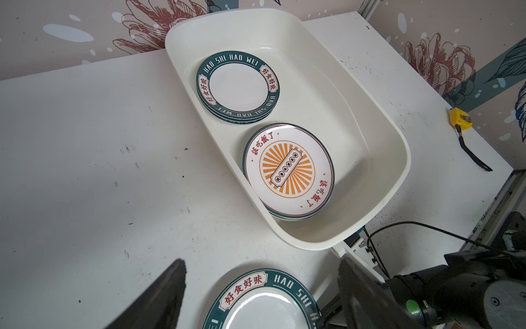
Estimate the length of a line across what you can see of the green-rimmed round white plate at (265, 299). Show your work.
True size: about 14.5 cm
Edges: (216, 298), (313, 298)
Size in pixels = 313 - 216 = 97 px
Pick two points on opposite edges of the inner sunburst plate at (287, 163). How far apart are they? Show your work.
True size: about 18.1 cm
Edges: (261, 128), (318, 211)
Size in pixels = sqrt((318 - 261)^2 + (211 - 128)^2) = 101 px
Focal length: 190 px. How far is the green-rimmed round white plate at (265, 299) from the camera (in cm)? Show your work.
Depth = focal length * true size / size in pixels = 190 * 14.5 / 97 = 28.4 cm
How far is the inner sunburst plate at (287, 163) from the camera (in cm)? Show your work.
Depth = focal length * true size / size in pixels = 190 * 18.1 / 101 = 34.0 cm
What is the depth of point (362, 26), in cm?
68.0
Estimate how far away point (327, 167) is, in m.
0.37
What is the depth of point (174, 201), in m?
0.31
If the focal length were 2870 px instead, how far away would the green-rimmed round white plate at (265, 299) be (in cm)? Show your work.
Depth = focal length * true size / size in pixels = 2870 * 14.5 / 97 = 429.0 cm
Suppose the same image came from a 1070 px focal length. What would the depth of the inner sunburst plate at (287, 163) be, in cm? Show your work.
Depth = focal length * true size / size in pixels = 1070 * 18.1 / 101 = 191.8 cm
